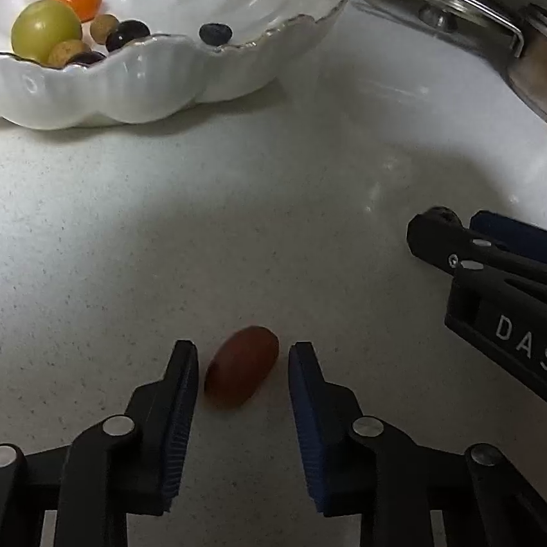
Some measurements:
Prompt: Imagine someone sliding the reddish-brown oval fruit at pixel [248, 353] over to the green round fruit at pixel [45, 22]. Right or left, in the image? Return JSON.
Response: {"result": "left"}

Prompt: Starting from the green round fruit at pixel [45, 22], which way in the image do you go to reach the reddish-brown oval fruit at pixel [248, 353]: up or down? Return JSON.
Response: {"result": "down"}

Prompt: Does the reddish-brown oval fruit at pixel [248, 353] measure wider than 1.6 inches? Return JSON.
Response: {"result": false}

Prompt: quick depth q: does the reddish-brown oval fruit at pixel [248, 353] need to go farther from the cam or closer to the cam to get to the green round fruit at pixel [45, 22]? Return JSON.
Response: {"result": "farther"}

